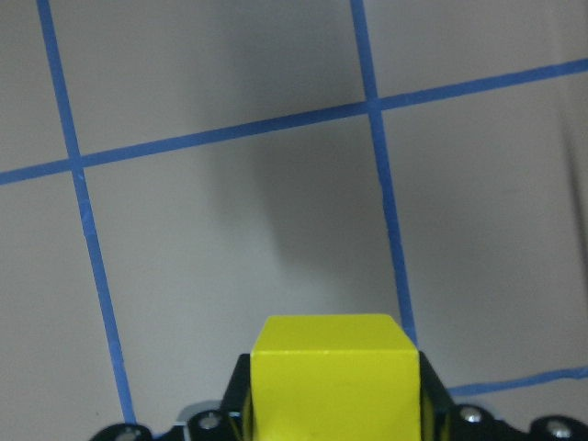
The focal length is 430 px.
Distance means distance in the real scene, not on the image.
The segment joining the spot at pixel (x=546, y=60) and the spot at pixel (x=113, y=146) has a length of 34 cm.
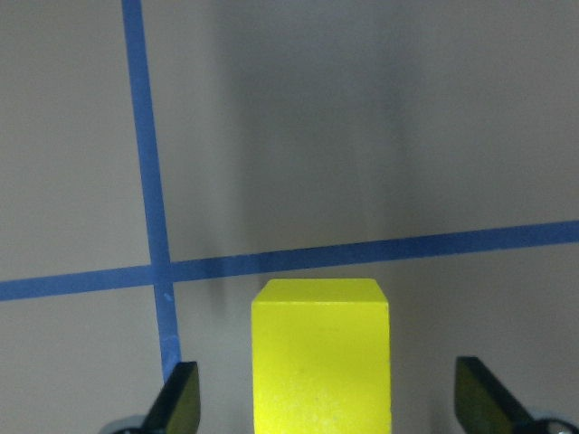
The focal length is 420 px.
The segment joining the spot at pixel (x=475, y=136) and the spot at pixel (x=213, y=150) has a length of 12 cm.
